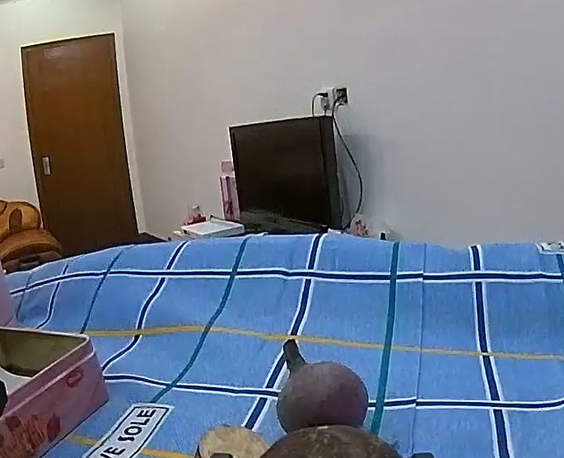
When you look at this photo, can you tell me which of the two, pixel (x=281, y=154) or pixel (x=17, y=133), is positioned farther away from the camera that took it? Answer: Pixel (x=17, y=133), I'd say.
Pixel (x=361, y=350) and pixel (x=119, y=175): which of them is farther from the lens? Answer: The farther one is pixel (x=119, y=175).
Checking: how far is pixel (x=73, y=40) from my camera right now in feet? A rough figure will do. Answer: Its depth is about 14 feet.
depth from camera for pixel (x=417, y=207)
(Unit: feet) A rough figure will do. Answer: I'd estimate 6 feet.
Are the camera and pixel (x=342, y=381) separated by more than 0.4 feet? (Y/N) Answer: Y
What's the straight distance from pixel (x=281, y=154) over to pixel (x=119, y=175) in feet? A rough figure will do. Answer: My estimate is 9 feet.
